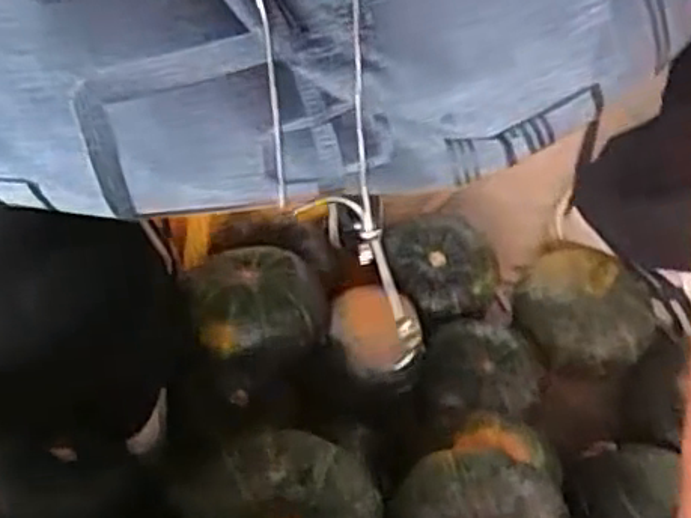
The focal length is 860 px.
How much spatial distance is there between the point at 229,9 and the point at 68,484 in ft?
1.248

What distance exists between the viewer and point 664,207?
1.875ft

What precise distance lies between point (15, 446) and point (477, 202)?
411 millimetres

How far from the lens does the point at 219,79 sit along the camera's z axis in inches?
8.13

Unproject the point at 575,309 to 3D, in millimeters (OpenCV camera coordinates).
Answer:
(162, 36, 617)

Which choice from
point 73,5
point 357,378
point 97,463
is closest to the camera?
point 73,5

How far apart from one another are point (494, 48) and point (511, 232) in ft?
1.713

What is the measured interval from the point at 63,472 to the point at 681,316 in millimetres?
446

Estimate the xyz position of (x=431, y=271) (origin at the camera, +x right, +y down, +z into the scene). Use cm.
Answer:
(6.3, 0.9, 64.1)

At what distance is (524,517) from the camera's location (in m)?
0.462

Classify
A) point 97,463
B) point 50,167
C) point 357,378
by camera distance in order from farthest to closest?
point 357,378
point 97,463
point 50,167

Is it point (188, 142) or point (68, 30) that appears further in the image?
point (188, 142)

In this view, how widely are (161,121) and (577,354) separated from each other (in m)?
0.471

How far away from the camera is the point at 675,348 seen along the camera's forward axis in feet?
2.181

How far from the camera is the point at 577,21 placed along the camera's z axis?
0.204 m

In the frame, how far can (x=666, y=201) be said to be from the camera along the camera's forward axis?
571mm

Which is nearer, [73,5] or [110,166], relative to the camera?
[73,5]

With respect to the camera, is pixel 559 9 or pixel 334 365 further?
pixel 334 365

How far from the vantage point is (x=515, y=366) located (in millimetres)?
593

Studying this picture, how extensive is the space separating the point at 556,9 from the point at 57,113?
118 mm

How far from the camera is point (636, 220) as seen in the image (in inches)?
23.05

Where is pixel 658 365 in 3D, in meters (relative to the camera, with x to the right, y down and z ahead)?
(0.236, 0.080, 0.664)

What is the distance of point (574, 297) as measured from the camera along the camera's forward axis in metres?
0.623
